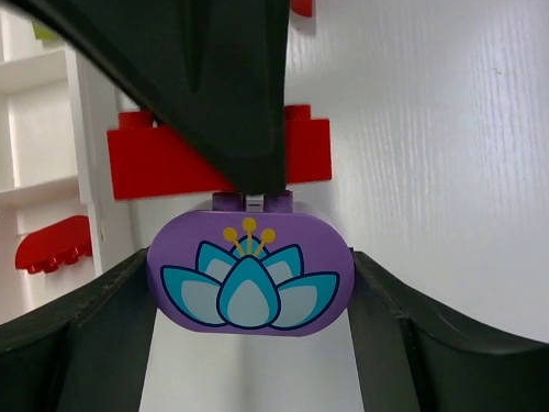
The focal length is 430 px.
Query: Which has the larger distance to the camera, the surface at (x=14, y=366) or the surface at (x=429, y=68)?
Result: the surface at (x=429, y=68)
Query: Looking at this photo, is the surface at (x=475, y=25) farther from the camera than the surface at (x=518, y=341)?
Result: yes
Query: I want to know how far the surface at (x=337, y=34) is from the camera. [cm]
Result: 29.6 centimeters
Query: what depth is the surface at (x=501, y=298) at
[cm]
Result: 26.1 centimeters
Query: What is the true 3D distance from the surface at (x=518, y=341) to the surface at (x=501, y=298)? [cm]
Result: 21.3 centimeters
